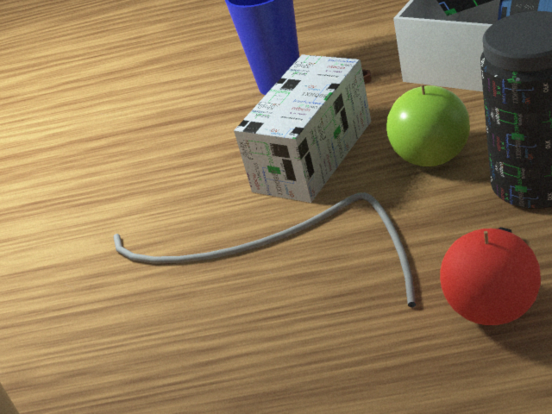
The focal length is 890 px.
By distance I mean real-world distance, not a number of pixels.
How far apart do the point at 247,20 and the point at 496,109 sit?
317 millimetres

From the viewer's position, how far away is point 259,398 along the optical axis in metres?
0.653

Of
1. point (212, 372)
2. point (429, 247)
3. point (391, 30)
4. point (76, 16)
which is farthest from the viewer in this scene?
point (76, 16)

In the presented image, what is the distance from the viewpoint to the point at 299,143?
2.567 feet

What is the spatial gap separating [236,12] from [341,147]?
0.187 m

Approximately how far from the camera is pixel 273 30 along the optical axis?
3.033ft

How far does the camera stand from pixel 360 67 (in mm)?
860

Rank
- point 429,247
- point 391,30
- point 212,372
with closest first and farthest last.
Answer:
point 212,372, point 429,247, point 391,30

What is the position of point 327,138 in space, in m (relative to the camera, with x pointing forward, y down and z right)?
(0.825, -0.063, 0.047)

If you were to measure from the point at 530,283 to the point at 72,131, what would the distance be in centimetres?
58.5

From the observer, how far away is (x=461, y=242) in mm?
645

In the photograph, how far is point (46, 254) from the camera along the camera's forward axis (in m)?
0.846

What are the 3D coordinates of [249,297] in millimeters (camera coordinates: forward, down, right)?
(739, 75, -22)

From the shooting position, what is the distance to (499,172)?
740 millimetres

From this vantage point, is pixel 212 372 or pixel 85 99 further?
pixel 85 99

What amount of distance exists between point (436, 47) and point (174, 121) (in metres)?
0.295

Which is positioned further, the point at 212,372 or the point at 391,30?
the point at 391,30

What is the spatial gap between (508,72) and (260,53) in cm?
33.6

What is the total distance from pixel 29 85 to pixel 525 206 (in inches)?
26.23

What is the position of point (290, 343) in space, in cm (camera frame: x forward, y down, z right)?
(68.8, 10.5, 1.1)

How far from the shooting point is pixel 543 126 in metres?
0.689

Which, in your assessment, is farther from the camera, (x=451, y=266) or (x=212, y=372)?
(x=212, y=372)

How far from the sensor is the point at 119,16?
1.238 metres
